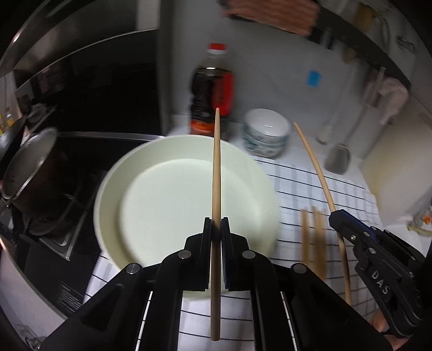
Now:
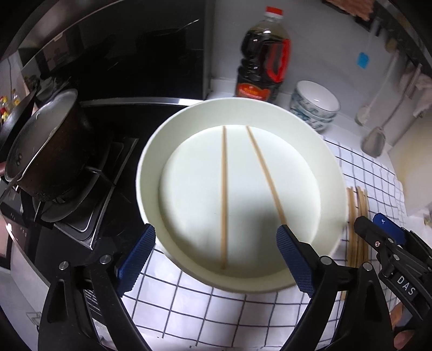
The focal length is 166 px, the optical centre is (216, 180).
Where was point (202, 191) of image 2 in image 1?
[150, 217]
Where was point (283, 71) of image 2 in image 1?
[228, 105]
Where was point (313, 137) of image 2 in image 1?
[252, 165]
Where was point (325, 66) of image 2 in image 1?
[277, 91]
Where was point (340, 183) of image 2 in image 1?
[275, 207]
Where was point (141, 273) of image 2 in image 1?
[103, 280]
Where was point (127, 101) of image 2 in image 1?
[101, 135]
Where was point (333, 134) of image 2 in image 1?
[290, 157]
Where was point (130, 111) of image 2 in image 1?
[103, 145]
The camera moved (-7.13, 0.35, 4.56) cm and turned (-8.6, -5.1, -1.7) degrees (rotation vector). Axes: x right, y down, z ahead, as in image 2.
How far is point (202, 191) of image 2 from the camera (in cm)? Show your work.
Match in image 1: (150, 217)
Lens distortion: too large to triangulate
Depth by eye ≈ 23.6 cm
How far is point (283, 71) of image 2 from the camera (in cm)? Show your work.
Match in image 1: (228, 105)
Lens distortion: too large to triangulate
Depth by eye ≈ 25.0 cm
